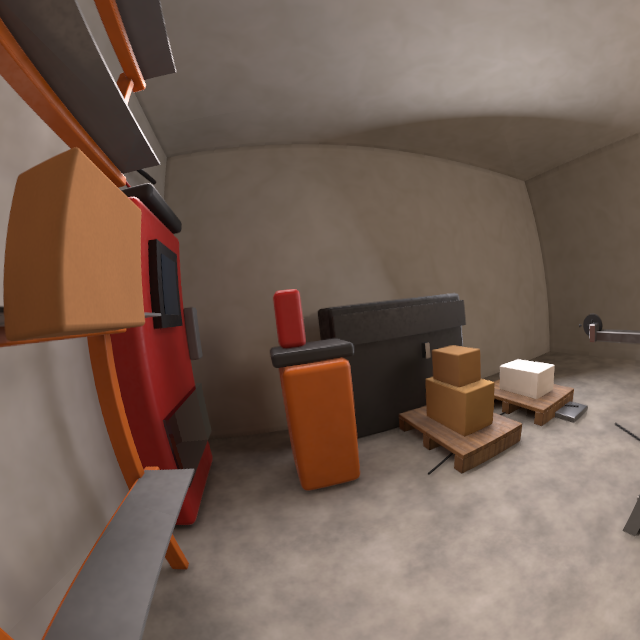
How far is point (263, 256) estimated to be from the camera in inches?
111.49

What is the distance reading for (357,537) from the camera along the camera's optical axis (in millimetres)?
1187

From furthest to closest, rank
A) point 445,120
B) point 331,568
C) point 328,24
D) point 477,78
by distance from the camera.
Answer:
point 445,120, point 477,78, point 328,24, point 331,568

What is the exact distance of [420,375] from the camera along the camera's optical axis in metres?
2.58

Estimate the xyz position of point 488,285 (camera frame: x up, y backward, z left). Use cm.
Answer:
(51.5, -352.1, -251.8)

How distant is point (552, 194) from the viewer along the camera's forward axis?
3.30 m

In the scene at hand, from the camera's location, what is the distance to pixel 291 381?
165.6cm

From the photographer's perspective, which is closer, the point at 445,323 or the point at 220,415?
the point at 445,323

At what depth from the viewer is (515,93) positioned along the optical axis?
1646mm

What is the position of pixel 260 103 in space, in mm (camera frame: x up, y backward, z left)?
(2114, -2034, 581)

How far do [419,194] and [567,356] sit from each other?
12.508 ft

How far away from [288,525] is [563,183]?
601.4 centimetres

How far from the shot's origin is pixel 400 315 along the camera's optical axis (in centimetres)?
244.9

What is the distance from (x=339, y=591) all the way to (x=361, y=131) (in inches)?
158.62

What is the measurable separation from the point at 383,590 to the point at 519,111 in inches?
173.07

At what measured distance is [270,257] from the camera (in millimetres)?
2848

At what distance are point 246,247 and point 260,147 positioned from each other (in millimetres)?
1311

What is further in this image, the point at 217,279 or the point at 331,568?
the point at 217,279

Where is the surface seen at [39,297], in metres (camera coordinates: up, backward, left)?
(0.030, -0.226, 0.376)

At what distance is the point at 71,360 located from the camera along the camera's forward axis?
3.096 feet

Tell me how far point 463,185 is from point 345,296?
2666 millimetres

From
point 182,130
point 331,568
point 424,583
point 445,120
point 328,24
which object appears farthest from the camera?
point 445,120

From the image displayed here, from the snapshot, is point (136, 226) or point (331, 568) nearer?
point (136, 226)
